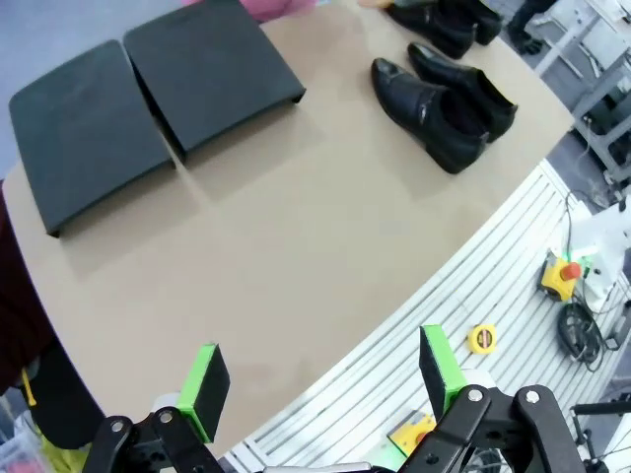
How far into the scene is the spot at (x=335, y=202), counting from the camera in cm? Format: JSON
Answer: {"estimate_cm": 55.2}
From the camera, how far is the stand near (x=92, y=123) in cm? Format: JSON
Answer: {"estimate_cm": 42.7}
Which is at a greater distance from the camera, the spot at (x=490, y=136) or the spot at (x=269, y=371)? Format: JSON
Answer: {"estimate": "spot at (x=490, y=136)"}
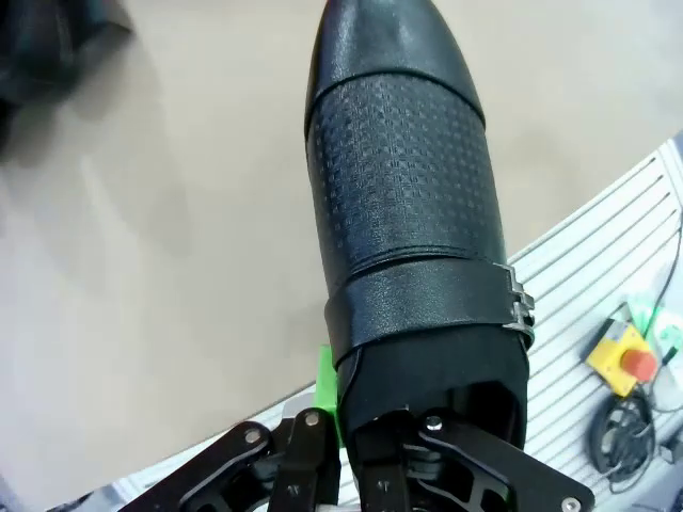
How far into the scene is the spot at (x=152, y=223), counting from the camera in cm? Format: JSON
Answer: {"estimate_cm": 31.0}
From the camera, how far is the shoes near (x=400, y=181) in cm? Format: JSON
Answer: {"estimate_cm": 11.7}
Which is at a greater distance from the camera, the spot at (x=307, y=276) or the spot at (x=374, y=312)? Format: JSON
Answer: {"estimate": "spot at (x=307, y=276)"}
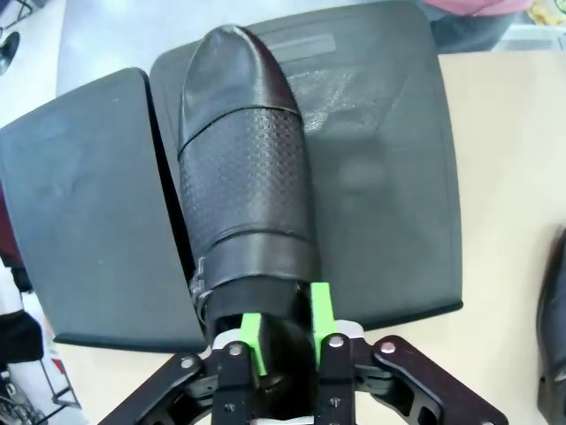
How far into the scene is the stand near (x=380, y=176), counting from the camera in cm? Format: JSON
Answer: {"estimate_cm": 22.2}
From the camera, how far is the spot at (x=111, y=29) in cm? Format: JSON
Answer: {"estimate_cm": 136.7}
Which is at a greater distance from the camera, the spot at (x=424, y=258) or the spot at (x=229, y=232)? Format: JSON
Answer: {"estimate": "spot at (x=424, y=258)"}
